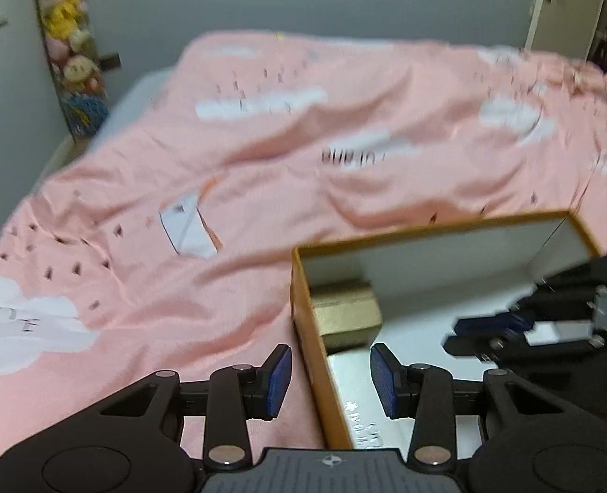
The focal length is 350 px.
> I want to know how far pixel (478,301) is from the camera. Use mm. No need to be exact.
351
> What depth would a depth sensor at the camera report for pixel (599,63), in mm? No need to be exact.
2247
> Estimate the camera's range to pixel (191,337). Use mm. No need to be exact.
267
> What's the depth of pixel (561,211) in this frame, in mm? No need to be exact.
288
> Is distance camera to pixel (549,154) smaller than 220 mm?
no
> Measure pixel (437,128) to pixel (191,337), straight line. Use mm. No need to be exact.
479
